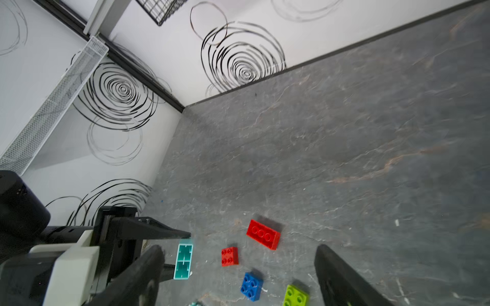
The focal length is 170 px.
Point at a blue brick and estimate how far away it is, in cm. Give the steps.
Position in the image: (250, 289)
Opposite edges: (242, 284), (261, 290)
Size in the image = √((261 − 242)² + (290 − 284)²) = 20 px
Physical size ≈ 3.6 cm
Depth = focal length × physical size ÷ size in the image = 170 × 3.6 ÷ 20 = 30.6 cm
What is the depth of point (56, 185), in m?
0.557
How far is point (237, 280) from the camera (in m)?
0.356
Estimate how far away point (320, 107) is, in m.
0.411
